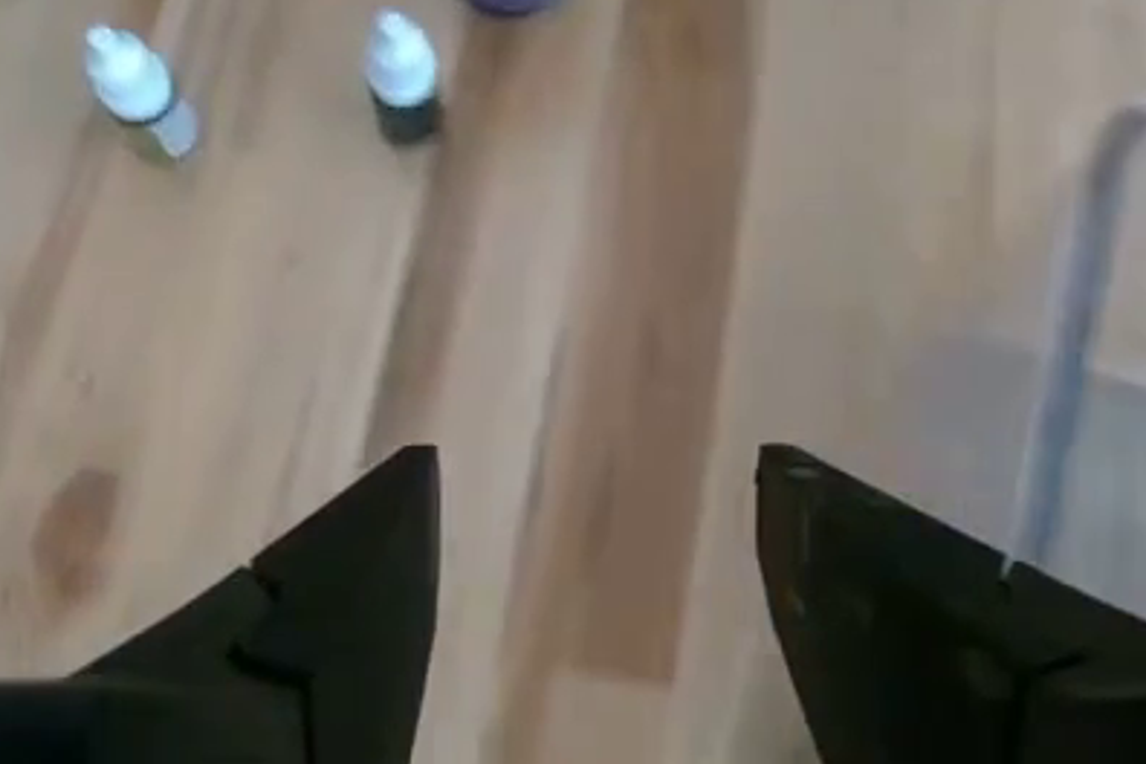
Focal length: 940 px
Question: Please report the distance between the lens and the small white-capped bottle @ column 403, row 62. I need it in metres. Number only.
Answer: 0.226

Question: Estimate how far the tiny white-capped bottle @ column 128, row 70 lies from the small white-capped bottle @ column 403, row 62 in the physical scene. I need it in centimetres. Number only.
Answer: 6.5

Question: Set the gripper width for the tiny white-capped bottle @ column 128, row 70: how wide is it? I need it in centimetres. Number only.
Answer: 1.7

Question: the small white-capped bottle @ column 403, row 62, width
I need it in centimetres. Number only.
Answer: 1.7

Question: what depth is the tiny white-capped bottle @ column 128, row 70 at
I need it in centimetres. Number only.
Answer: 22.2

